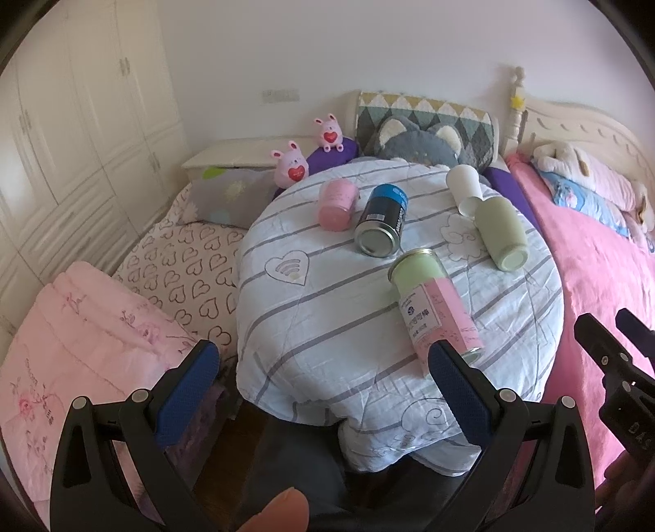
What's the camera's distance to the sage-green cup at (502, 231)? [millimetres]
295

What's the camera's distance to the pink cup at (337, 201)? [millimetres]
365

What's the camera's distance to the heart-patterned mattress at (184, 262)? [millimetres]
1010

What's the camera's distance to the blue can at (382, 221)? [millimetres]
312

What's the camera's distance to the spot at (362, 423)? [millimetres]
232

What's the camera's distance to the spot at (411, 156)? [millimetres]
907

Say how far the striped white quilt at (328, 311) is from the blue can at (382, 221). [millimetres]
132

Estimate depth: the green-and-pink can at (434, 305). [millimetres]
221

